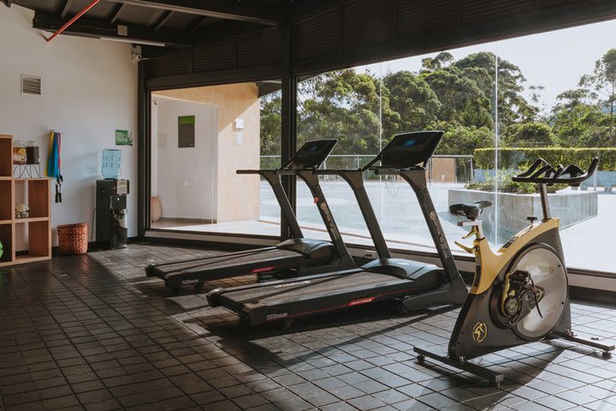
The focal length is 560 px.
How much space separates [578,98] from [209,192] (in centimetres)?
537

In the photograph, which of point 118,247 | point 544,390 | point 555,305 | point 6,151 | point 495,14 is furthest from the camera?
point 118,247

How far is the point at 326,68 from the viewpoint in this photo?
7.02 m

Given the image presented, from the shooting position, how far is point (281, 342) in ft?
13.0

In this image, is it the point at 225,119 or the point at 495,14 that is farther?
the point at 225,119

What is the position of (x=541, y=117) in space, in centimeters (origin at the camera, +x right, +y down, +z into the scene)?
(226, -85, 542)

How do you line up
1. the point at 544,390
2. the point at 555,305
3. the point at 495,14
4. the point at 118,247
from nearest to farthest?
the point at 544,390
the point at 555,305
the point at 495,14
the point at 118,247

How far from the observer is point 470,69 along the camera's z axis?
5824 mm

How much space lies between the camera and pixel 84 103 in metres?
8.26

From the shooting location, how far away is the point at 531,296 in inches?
137

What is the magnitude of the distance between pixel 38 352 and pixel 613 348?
3.76 metres

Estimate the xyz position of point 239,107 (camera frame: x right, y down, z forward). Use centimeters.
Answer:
(-102, -146, 831)

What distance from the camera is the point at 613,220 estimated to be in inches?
196

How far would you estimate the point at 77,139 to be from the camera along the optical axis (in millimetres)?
8180

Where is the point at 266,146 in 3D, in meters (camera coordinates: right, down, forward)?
(-0.59, -0.83, 7.95)

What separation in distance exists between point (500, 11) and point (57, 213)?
6.38 meters

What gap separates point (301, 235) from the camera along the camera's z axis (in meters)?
6.41

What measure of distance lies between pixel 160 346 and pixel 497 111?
395 centimetres

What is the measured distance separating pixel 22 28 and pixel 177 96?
7.58 ft

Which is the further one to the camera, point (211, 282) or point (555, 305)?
point (211, 282)

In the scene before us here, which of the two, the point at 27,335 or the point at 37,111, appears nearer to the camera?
the point at 27,335

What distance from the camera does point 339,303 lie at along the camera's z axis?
435cm

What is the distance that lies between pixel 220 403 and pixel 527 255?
2.05 m
